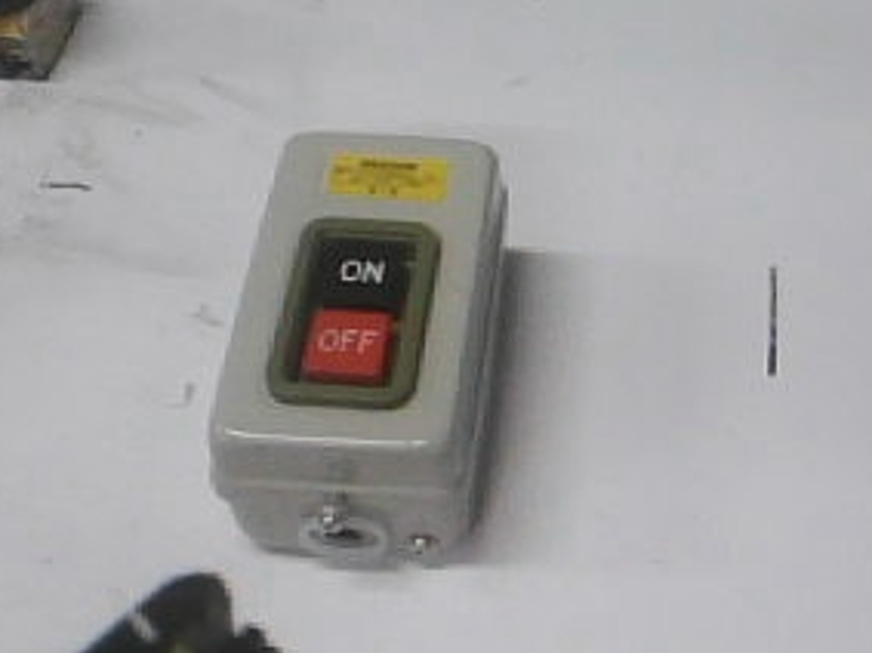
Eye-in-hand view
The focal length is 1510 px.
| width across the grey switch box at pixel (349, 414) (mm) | 60 |
